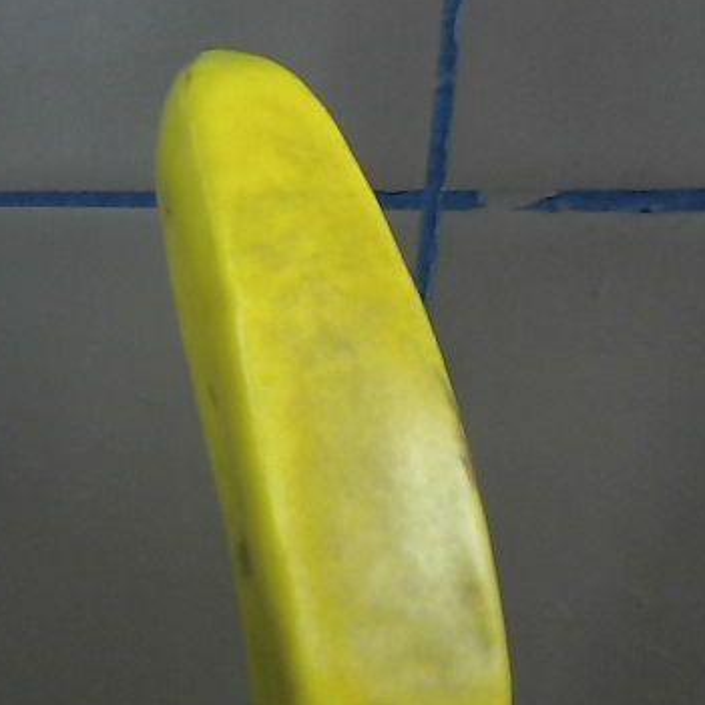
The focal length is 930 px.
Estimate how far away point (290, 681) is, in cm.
12.9
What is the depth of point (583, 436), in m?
0.393
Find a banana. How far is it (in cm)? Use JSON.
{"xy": [364, 575], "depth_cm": 13.2}
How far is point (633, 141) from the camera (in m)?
0.405
